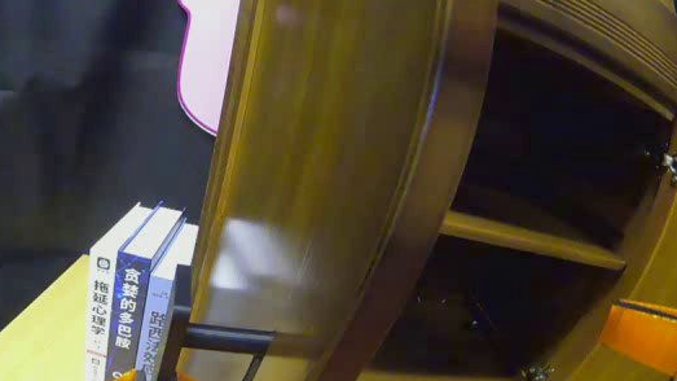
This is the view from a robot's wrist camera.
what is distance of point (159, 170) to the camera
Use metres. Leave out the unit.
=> 0.675
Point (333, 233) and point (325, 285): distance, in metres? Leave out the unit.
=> 0.018
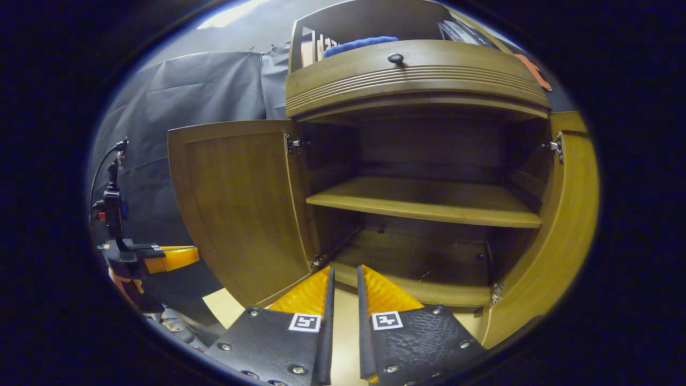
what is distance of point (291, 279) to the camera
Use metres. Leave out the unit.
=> 0.436
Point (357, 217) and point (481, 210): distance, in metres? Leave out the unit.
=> 0.497
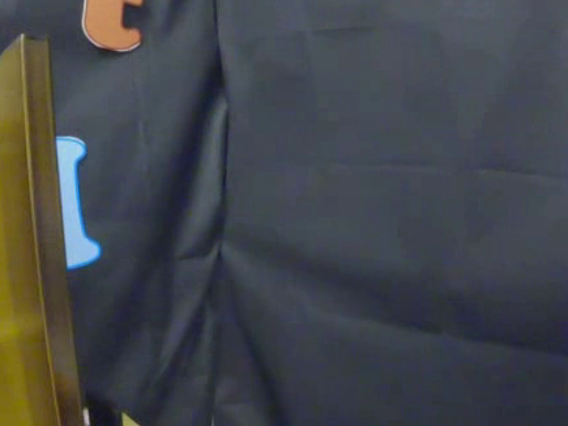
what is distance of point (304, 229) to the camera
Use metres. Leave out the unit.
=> 0.916
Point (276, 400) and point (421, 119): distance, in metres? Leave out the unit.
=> 0.814
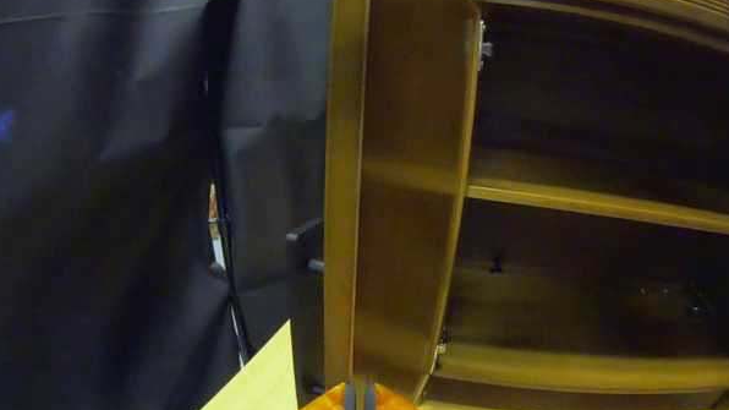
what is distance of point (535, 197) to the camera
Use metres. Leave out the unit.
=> 0.348
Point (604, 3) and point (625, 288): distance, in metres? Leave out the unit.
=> 0.616
